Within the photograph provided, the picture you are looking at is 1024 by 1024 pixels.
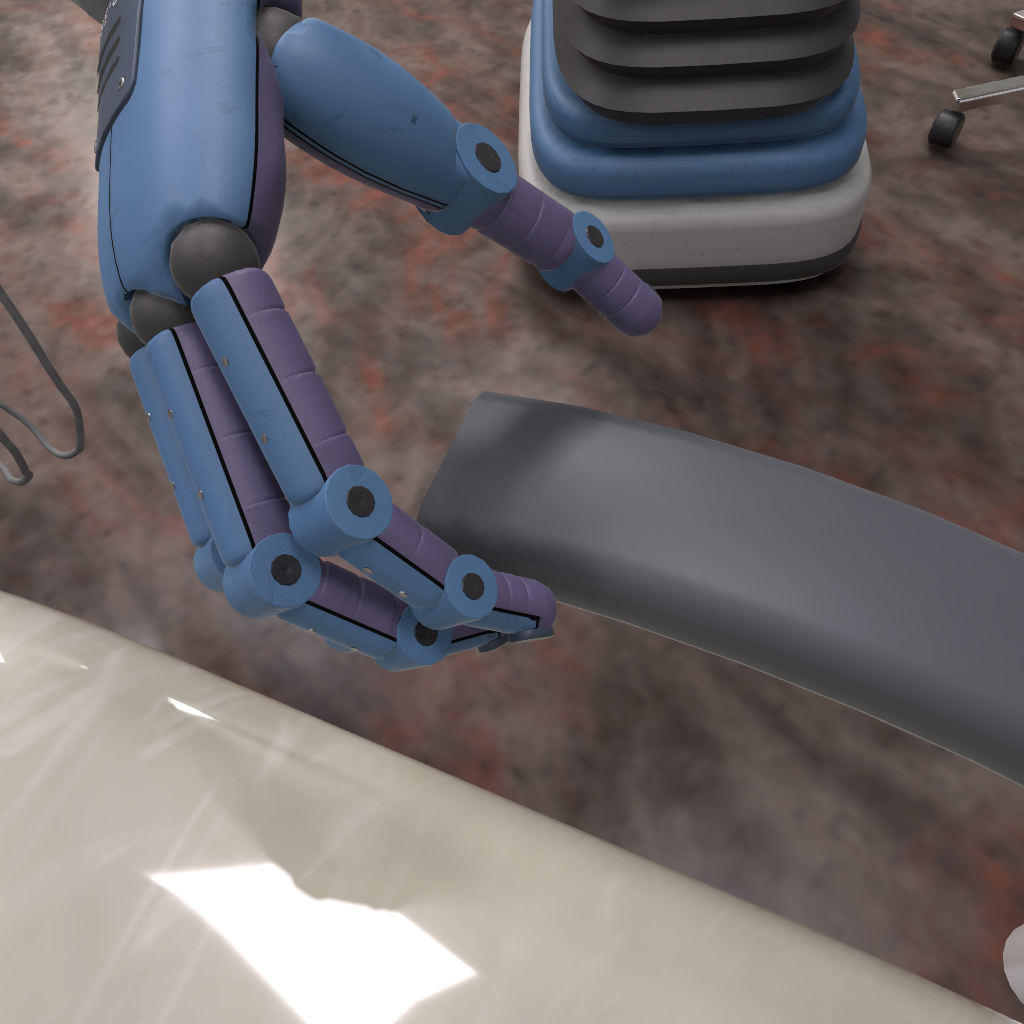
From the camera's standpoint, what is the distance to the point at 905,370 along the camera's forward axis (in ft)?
3.41

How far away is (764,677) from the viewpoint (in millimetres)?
839

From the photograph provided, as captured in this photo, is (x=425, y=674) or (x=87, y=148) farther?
(x=87, y=148)

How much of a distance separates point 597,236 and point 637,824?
2.086ft

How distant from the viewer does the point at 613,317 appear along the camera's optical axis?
0.26m

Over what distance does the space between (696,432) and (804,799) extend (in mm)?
422

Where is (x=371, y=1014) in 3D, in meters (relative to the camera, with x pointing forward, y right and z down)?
(0.304, -0.049, 0.174)

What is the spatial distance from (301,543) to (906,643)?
5.89 inches

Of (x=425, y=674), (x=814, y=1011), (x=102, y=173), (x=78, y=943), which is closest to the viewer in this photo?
(x=102, y=173)

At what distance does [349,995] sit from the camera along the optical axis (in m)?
0.31

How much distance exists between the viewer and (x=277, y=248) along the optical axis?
125.0 cm

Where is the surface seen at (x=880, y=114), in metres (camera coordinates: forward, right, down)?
(1.325, 0.557, -0.601)

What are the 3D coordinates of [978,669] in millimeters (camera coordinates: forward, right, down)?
(220, 117, 39)

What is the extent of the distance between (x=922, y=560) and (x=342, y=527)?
0.508ft

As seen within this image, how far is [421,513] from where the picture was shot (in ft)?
0.81

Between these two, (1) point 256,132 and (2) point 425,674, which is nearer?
(1) point 256,132

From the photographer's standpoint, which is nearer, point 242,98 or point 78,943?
point 242,98

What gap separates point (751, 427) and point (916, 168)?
0.55m

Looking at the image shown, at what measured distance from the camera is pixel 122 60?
0.19 meters

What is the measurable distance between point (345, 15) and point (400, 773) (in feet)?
5.37

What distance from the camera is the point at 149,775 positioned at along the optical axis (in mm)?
332

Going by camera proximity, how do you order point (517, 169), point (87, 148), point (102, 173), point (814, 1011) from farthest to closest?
point (87, 148) > point (517, 169) > point (814, 1011) > point (102, 173)

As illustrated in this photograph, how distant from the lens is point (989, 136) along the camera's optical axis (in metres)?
1.28
